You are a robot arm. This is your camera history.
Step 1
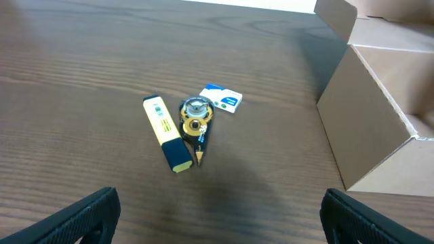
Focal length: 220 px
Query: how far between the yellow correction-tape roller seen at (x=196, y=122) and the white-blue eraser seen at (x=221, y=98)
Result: Roughly 5.5 centimetres.
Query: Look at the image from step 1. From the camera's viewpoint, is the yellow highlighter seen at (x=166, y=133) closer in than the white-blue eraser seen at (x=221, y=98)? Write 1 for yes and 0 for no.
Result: 1
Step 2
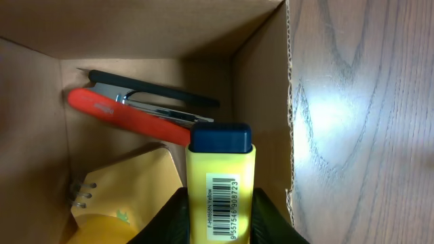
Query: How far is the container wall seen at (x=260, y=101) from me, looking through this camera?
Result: The depth is 11.6 centimetres.
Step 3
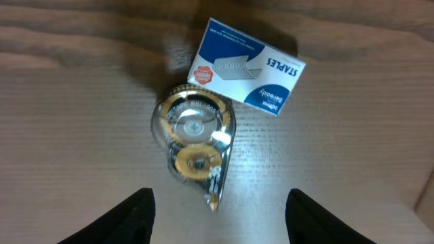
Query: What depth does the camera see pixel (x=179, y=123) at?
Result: Depth: 12.1 centimetres.
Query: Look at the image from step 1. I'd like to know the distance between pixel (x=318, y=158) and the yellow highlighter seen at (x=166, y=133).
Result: Close to 18.3 centimetres.
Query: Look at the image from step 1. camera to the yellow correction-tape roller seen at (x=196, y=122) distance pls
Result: Its depth is about 27.0 centimetres.
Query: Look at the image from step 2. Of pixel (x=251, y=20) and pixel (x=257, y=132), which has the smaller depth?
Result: It's pixel (x=251, y=20).
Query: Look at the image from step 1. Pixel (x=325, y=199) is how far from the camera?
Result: I'd say 9.3 centimetres.
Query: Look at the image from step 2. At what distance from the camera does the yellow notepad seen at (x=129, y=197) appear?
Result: The camera is 16.1 centimetres from the yellow notepad seen at (x=129, y=197).
